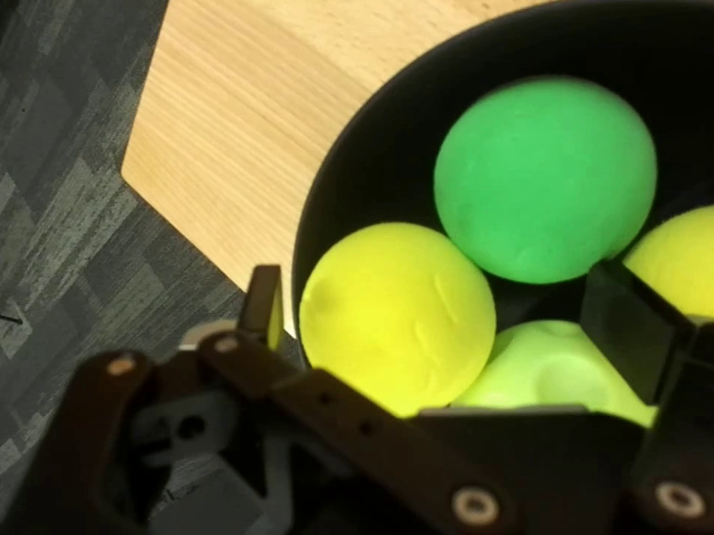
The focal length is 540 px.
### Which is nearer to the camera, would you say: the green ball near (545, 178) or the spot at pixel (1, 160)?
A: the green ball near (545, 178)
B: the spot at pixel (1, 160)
A

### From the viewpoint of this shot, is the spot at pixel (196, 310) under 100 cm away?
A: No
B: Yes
A

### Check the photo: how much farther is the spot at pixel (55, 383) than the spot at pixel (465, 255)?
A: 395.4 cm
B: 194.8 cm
B

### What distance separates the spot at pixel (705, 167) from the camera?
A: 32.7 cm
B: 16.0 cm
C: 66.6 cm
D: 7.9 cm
B

